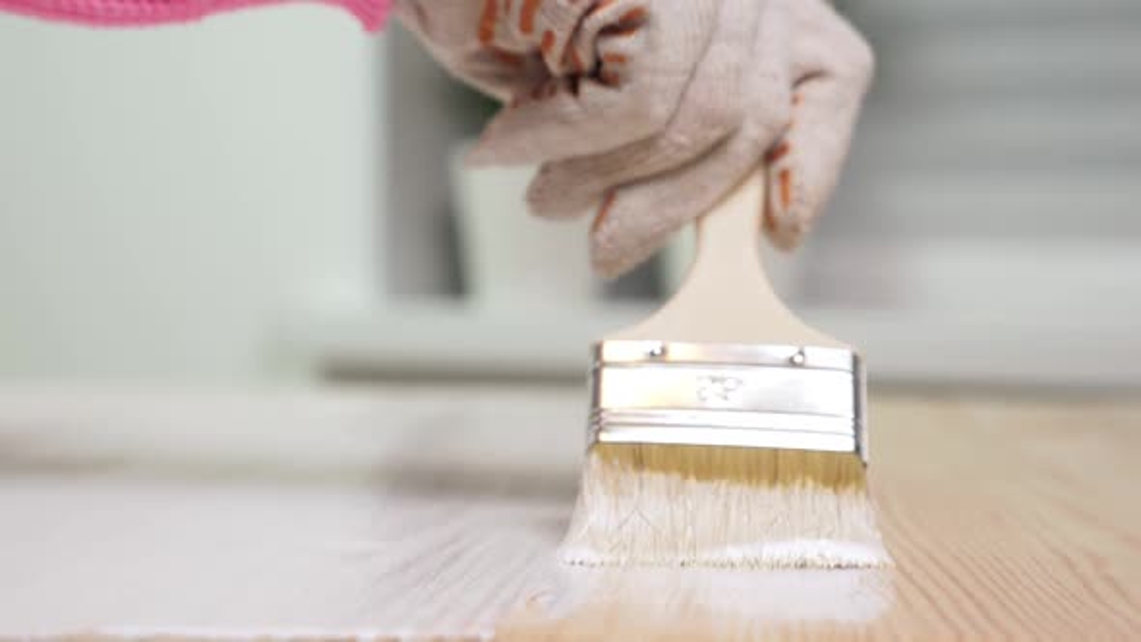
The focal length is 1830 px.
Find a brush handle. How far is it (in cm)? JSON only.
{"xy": [728, 285], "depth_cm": 53.2}
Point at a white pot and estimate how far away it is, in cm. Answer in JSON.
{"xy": [517, 242], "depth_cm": 116.2}
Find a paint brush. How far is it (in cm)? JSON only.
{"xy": [728, 426], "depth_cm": 51.2}
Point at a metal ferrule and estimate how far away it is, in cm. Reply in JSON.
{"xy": [728, 395], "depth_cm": 51.4}
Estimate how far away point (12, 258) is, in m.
1.187
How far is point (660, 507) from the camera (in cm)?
51.0
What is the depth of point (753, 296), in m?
0.530
